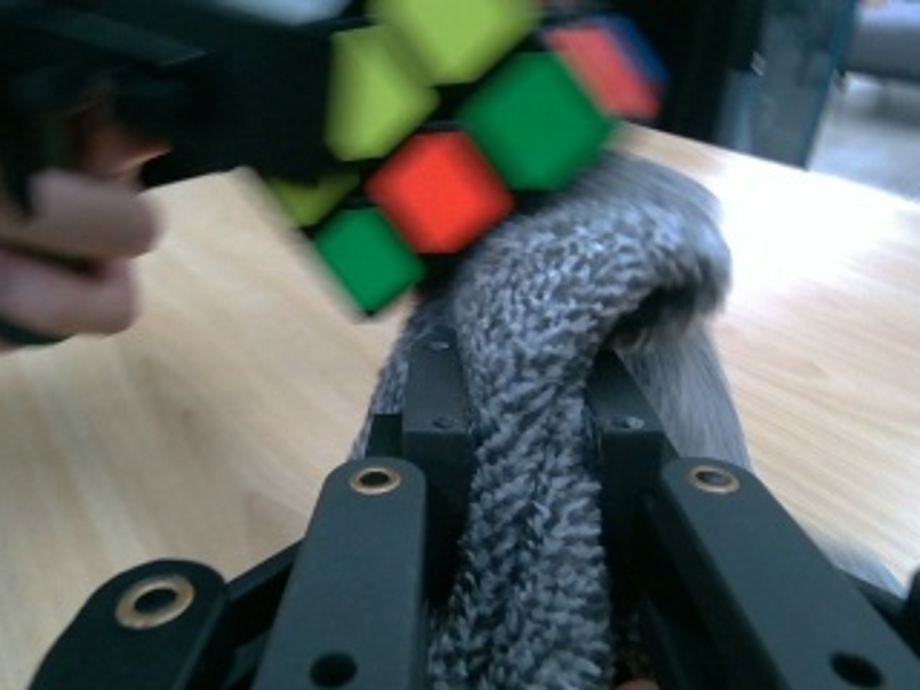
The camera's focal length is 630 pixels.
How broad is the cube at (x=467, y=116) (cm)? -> 1.6 cm
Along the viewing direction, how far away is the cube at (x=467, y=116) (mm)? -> 90 mm
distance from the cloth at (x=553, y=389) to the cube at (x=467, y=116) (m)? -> 0.041 m
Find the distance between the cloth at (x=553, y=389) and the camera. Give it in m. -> 0.079 m
